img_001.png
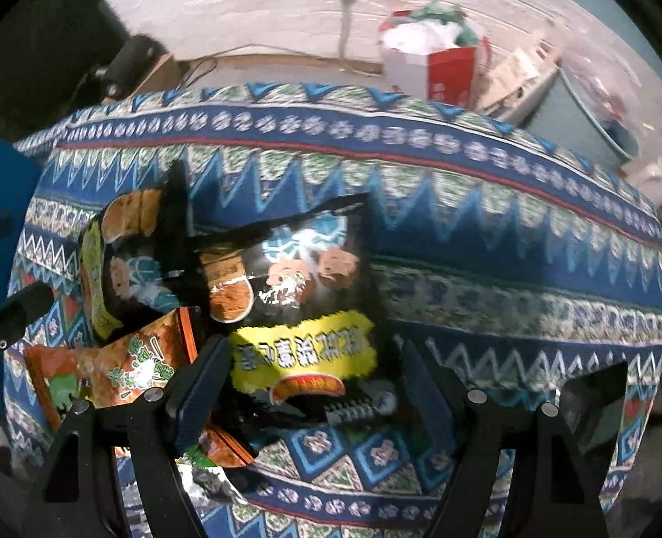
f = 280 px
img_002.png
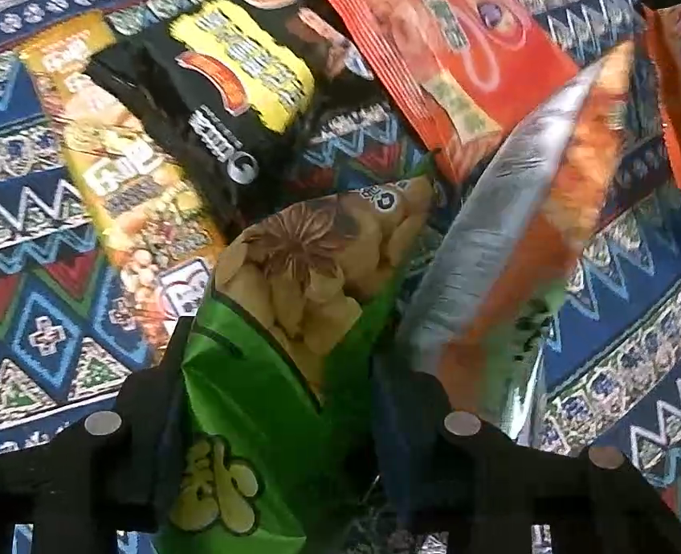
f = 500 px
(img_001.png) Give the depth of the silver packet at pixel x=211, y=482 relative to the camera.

10.2cm

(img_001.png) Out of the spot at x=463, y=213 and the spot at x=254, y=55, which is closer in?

the spot at x=463, y=213

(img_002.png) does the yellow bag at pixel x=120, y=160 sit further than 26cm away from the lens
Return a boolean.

false

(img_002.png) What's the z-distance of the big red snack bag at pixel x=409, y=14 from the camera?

17.3cm

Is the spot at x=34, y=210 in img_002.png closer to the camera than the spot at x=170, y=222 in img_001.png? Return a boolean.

false

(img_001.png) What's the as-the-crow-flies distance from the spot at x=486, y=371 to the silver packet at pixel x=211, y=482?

15.6cm

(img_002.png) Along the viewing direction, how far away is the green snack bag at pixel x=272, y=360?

10.0cm

